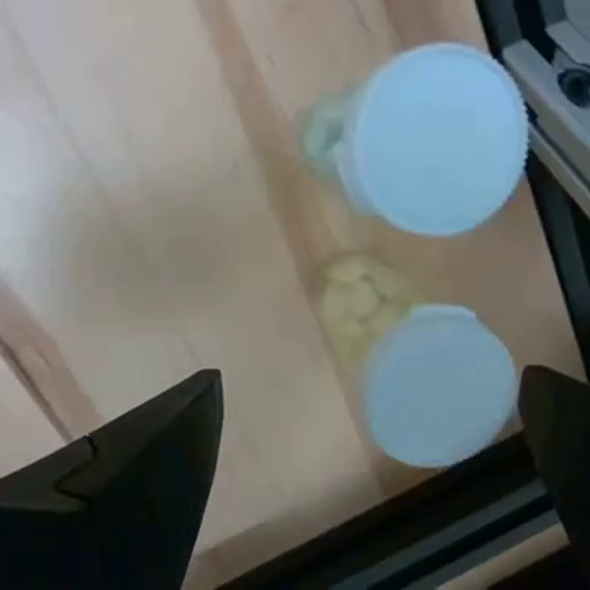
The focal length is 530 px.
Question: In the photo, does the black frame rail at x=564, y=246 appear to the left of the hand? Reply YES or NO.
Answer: NO.

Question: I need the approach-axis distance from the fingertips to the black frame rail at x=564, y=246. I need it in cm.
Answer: 4.8 cm.

